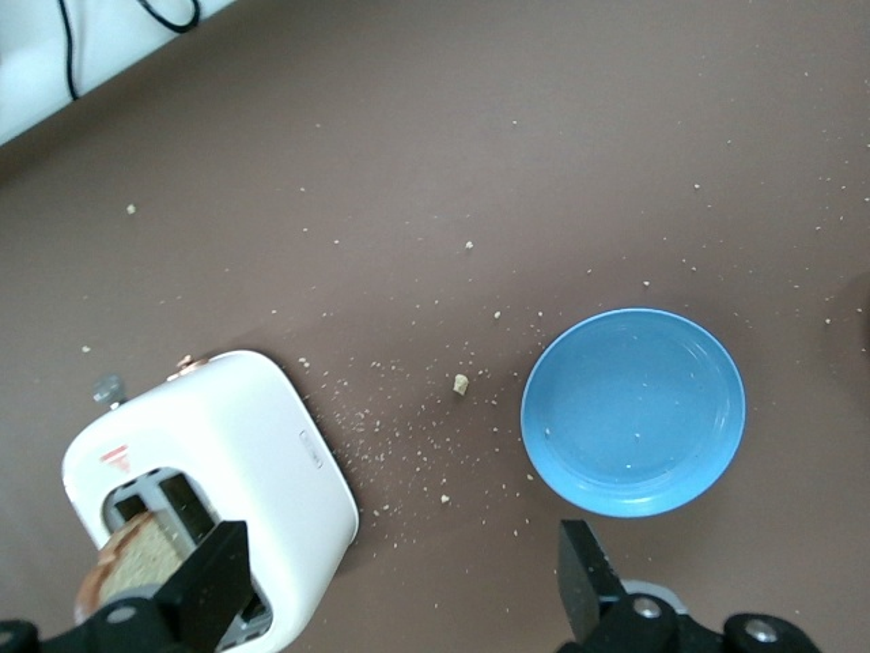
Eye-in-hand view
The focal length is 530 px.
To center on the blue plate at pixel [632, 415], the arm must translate right.
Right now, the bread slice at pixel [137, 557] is 11.7 in from the gripper tips.
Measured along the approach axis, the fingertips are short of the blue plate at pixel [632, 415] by 12.8 in.
